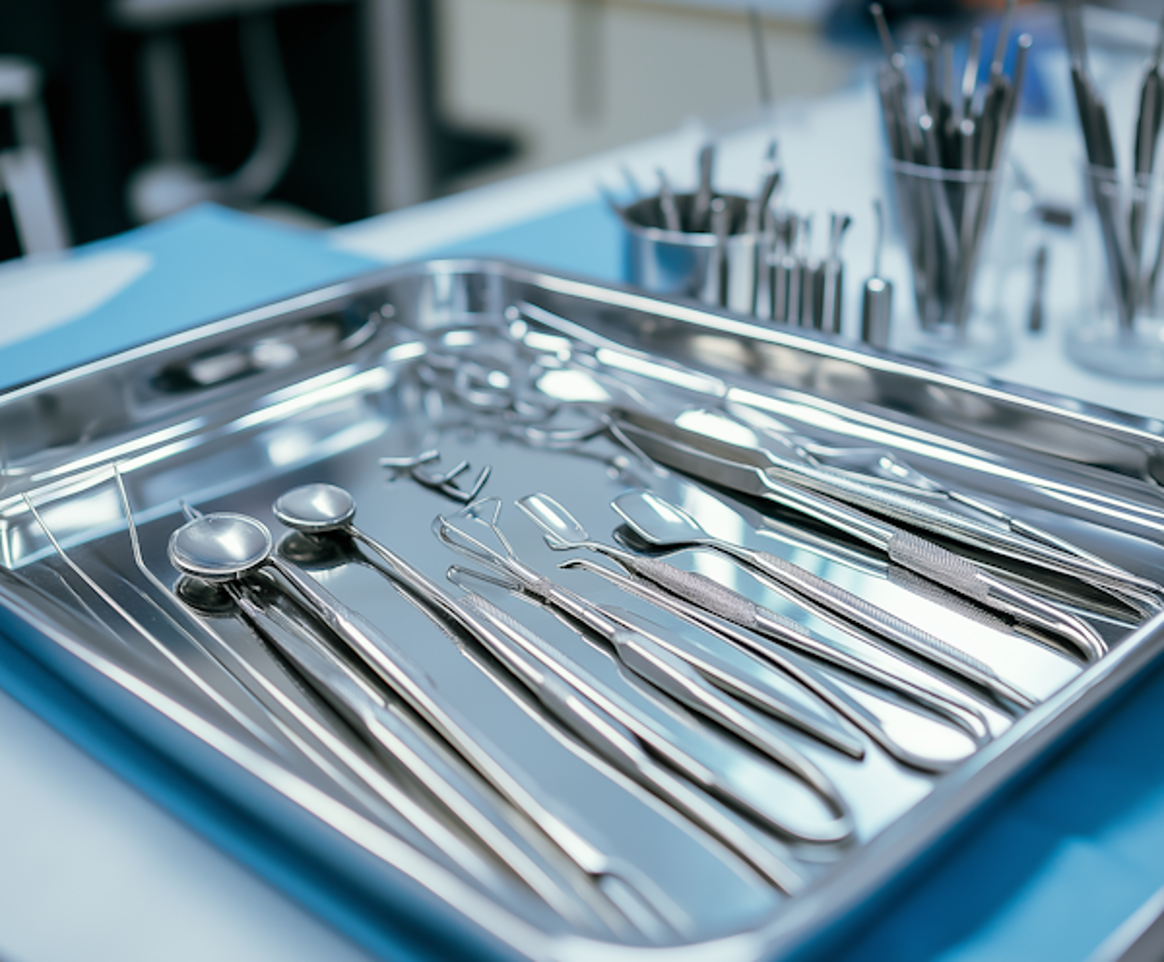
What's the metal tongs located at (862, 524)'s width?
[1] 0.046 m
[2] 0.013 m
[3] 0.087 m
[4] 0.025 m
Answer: 2
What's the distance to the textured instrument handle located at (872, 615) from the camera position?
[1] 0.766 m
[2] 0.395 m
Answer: 2
